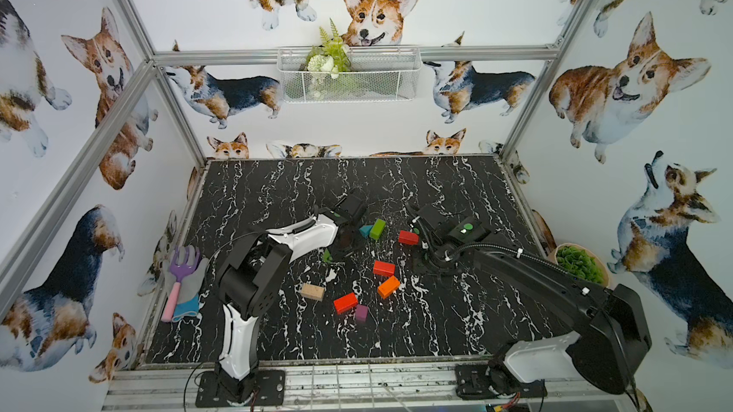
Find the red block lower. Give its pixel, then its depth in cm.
(343, 304), 85.6 cm
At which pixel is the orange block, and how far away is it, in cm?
(389, 287), 88.8 cm
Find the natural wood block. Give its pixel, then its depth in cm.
(314, 292), 87.7 cm
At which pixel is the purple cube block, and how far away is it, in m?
(362, 311), 0.862 m
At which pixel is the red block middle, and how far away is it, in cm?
(381, 268), 92.3 cm
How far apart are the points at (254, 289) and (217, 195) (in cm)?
70.4
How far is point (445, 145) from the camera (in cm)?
126.1
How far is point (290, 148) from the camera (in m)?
1.262
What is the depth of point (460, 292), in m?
0.904
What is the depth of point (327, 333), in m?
0.835
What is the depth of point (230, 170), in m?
1.214
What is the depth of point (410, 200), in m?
1.118
